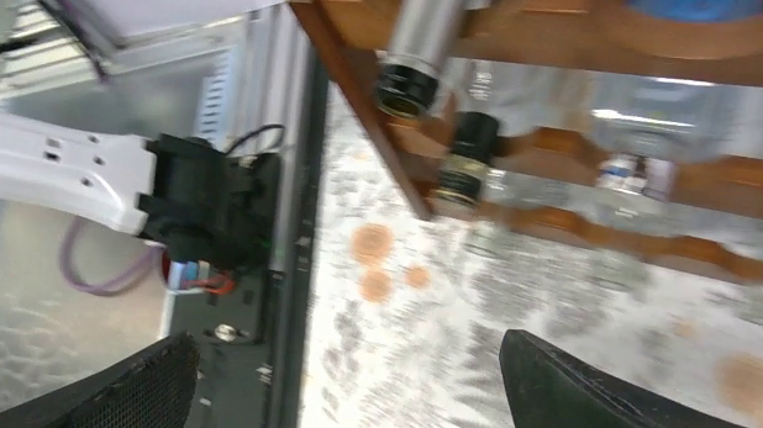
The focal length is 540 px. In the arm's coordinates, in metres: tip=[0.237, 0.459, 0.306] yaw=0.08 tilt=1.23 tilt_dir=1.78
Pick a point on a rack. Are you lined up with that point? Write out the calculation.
Rack: pixel (564, 22)
Where the gripper would land if lowered straight down: (483, 419)
Offset right in the image ≈ 0.074 m
Offset up in the image ≈ 0.129 m
Image right, in the arm's axes = (cos(yaw), sin(yaw)) = (cos(0.08), sin(0.08)) = (0.997, 0.080)
Image up, in the arm's axes = (-sin(yaw), cos(yaw)) = (-0.080, 0.997)
Move = offset right * image right + offset up * image up = 0.074 * (0.997, 0.080) + 0.129 * (-0.080, 0.997) = (0.063, 0.135) m
New position = tip + move = (0.237, 0.459) + (0.063, 0.135) = (0.300, 0.594) m
Distance to move = sqrt(0.063^2 + 0.135^2) = 0.149 m
Lined up (within 0.02 m)? 0.149 >= 0.02, so no
